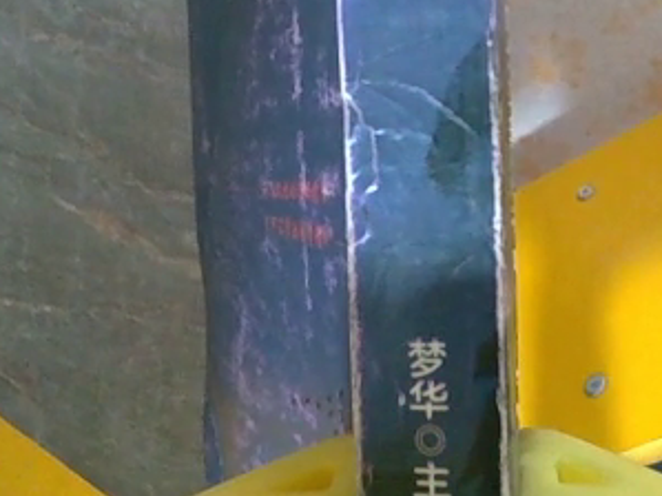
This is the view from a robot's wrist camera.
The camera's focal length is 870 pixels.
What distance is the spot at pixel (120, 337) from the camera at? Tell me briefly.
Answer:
The camera is separated from the spot at pixel (120, 337) by 14.8 in.
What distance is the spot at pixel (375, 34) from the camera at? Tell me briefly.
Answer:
The camera is separated from the spot at pixel (375, 34) by 2.6 in.
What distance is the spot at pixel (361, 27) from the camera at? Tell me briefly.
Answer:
The camera is separated from the spot at pixel (361, 27) by 2.6 in.
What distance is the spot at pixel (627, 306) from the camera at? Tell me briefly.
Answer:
The camera is separated from the spot at pixel (627, 306) by 15.0 in.
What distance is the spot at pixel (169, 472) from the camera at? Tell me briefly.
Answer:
The camera is separated from the spot at pixel (169, 472) by 14.5 in.
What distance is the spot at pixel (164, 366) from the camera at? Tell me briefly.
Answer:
The camera is separated from the spot at pixel (164, 366) by 15.2 in.
